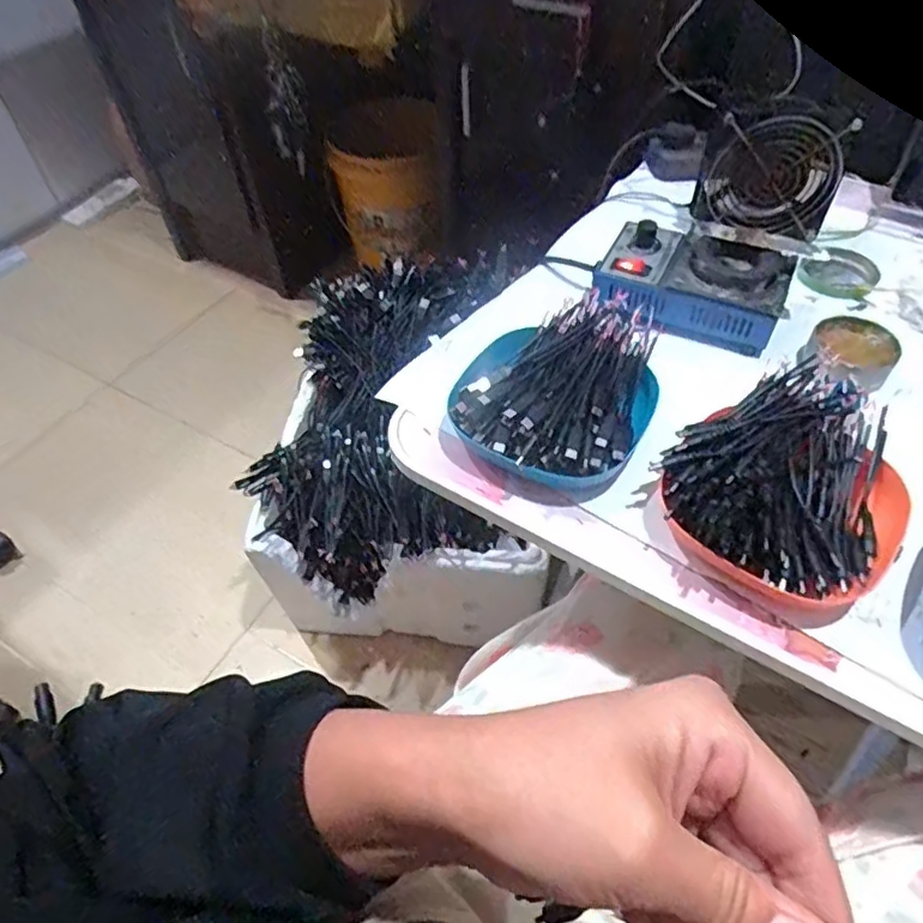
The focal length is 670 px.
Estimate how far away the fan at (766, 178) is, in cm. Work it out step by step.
Edge pixels: (705, 145), (841, 182)
True span ≈ 13.1 cm
Span in the image = sqrt((841 - 705)^2 + (182 - 145)^2) = 141 px
Distance = focal length * true span / span in the image = 670 * 13.1 / 141 = 62.2 cm
